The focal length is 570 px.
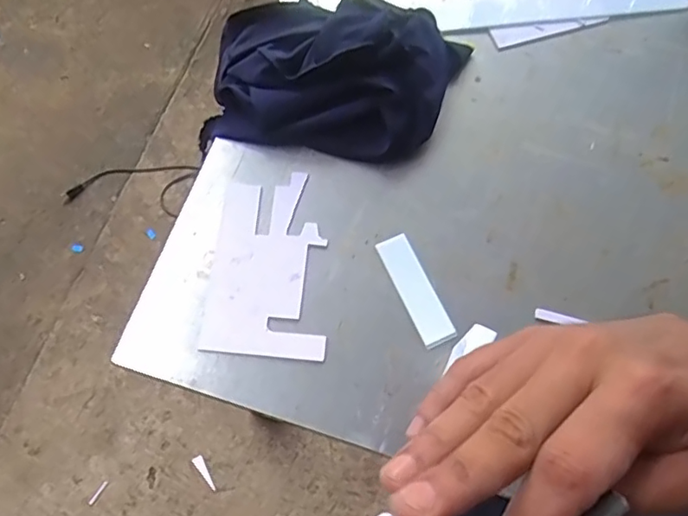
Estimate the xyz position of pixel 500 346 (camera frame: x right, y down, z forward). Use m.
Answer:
(0.069, 0.039, 0.249)

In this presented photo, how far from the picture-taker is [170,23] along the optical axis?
1.940 m

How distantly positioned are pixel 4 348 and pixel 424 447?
1.519 meters

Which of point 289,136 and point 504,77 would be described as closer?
point 289,136

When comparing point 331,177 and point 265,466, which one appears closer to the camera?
point 331,177

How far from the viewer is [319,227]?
69.7 centimetres

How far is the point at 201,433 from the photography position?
4.489 ft

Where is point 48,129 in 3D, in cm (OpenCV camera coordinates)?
(-88.5, -38.6, 171.4)

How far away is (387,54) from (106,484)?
116.1 cm

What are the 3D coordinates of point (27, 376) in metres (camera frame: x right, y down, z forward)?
(-0.782, 0.293, 1.422)

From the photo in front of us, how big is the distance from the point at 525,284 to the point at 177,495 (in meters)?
1.015

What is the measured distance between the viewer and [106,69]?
1.820 metres

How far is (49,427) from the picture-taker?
1380 mm

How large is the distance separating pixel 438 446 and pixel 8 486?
4.796 ft

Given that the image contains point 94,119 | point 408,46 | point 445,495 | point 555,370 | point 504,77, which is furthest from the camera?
point 94,119

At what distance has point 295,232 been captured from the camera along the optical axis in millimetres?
692

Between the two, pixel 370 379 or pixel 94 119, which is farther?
pixel 94 119

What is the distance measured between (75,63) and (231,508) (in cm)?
142.6

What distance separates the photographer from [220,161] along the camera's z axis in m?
0.737

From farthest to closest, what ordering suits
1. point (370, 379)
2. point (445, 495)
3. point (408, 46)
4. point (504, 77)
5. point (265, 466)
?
point (265, 466) > point (504, 77) > point (408, 46) > point (370, 379) > point (445, 495)

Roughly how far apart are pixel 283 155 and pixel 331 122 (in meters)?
0.076

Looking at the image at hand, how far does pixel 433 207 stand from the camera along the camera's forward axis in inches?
27.92

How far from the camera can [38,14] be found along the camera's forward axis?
192.4 centimetres
